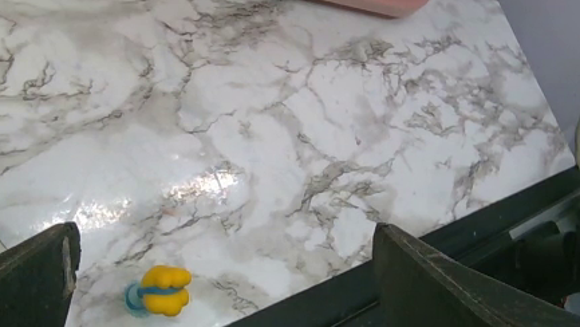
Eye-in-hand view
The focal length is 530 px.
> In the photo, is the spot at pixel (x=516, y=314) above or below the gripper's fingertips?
below
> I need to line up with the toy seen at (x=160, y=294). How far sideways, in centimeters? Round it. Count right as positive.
-4
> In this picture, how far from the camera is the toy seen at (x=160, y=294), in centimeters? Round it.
31
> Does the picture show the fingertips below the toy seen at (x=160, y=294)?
no
